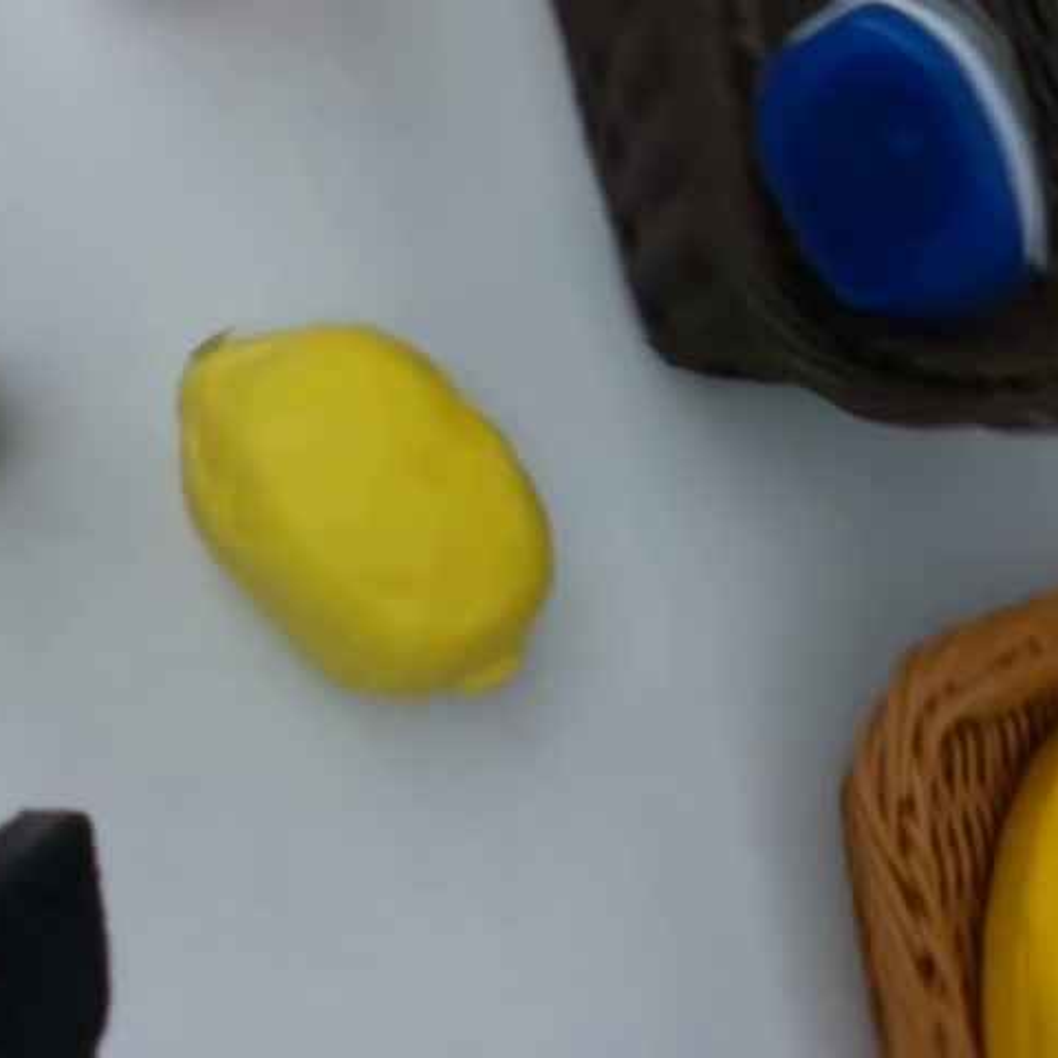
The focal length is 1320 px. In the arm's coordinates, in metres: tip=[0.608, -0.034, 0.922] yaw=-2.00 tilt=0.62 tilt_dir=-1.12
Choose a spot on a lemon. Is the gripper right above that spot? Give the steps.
Lemon: at (366, 505)
Going straight down, the gripper lands at: (235, 734)
Error right in the image ≈ 0.012 m
Error up in the image ≈ 0.045 m
Image right, in the arm's axes = (cos(yaw), sin(yaw)) = (cos(-2.00), sin(-2.00)) = (-0.416, -0.909)
Image up, in the arm's axes = (-sin(yaw), cos(yaw)) = (0.909, -0.416)
Move = error right × image right + error up × image up = 0.012 × (-0.416, -0.909) + 0.045 × (0.909, -0.416) = (0.036, -0.030) m
New position = tip + move = (0.608, -0.034) + (0.036, -0.030) = (0.644, -0.064) m
Distance to move = √(0.036² + (-0.030)²) = 0.047 m
Lined up (within 0.02 m)? 0.047 ≥ 0.02, so no
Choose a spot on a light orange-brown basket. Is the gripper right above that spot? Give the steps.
Light orange-brown basket: at (975, 699)
Going straight down, the gripper lands at: (235, 734)
Error right in the image ≈ 0.148 m
Error up in the image ≈ 0.006 m
Image right, in the arm's axes = (cos(yaw), sin(yaw)) = (cos(-2.00), sin(-2.00)) = (-0.416, -0.909)
Image up, in the arm's axes = (-sin(yaw), cos(yaw)) = (0.909, -0.416)
Move = error right × image right + error up × image up = 0.148 × (-0.416, -0.909) + 0.006 × (0.909, -0.416) = (-0.056, -0.137) m
New position = tip + move = (0.608, -0.034) + (-0.056, -0.137) = (0.552, -0.171) m
Distance to move = √((-0.056)² + (-0.137)²) = 0.148 m
Lined up (within 0.02 m)? 0.148 ≥ 0.02, so no
